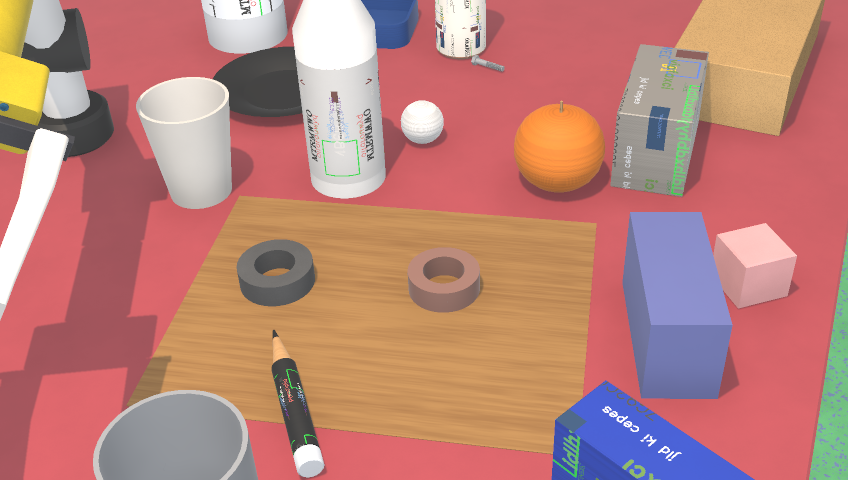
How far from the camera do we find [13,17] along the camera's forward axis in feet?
1.989

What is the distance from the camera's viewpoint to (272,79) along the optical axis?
3.502ft

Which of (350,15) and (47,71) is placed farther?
(350,15)

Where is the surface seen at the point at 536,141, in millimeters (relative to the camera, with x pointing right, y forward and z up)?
(93, 859, 82)

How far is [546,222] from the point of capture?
34.09 inches

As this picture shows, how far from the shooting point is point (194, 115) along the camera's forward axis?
2.983ft

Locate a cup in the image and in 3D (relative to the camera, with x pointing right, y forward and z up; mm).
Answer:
(190, 143), at (-191, 850, 79)

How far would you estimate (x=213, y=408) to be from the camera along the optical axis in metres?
0.593

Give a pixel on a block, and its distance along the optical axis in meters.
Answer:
[675,306], 0.679 meters

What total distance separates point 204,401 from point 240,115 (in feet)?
1.583

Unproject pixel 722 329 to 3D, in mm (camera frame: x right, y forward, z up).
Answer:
(192, 665, -57)

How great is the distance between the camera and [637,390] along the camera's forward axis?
714mm

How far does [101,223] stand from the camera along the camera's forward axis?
34.99 inches

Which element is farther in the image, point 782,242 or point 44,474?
point 782,242

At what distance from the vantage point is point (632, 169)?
0.886 metres

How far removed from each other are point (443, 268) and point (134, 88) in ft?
1.459

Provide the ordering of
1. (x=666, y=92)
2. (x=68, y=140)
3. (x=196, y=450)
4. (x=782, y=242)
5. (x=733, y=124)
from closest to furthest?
(x=68, y=140) < (x=196, y=450) < (x=782, y=242) < (x=666, y=92) < (x=733, y=124)

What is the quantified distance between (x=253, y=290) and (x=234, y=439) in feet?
0.677

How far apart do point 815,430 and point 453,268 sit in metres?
0.286
